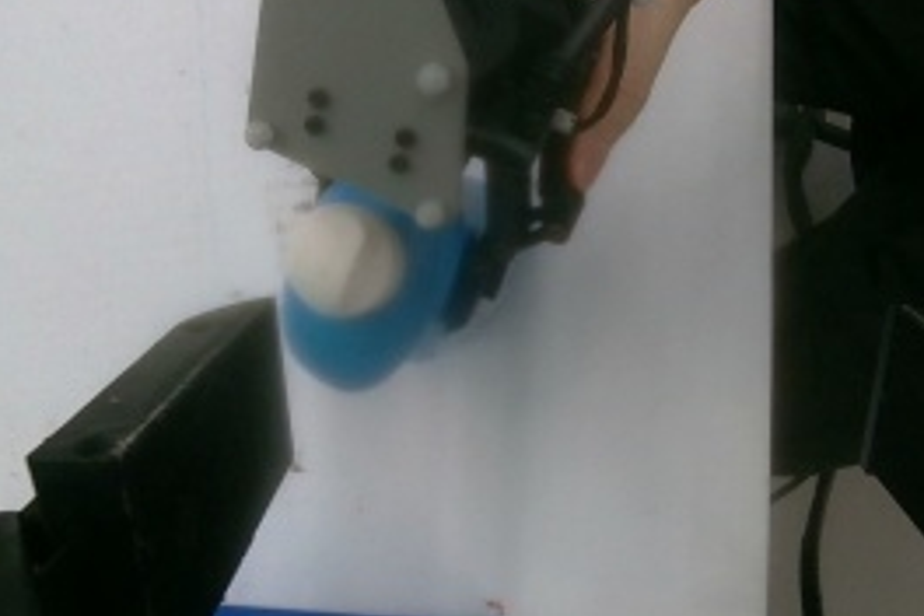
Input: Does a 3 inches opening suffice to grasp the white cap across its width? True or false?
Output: True
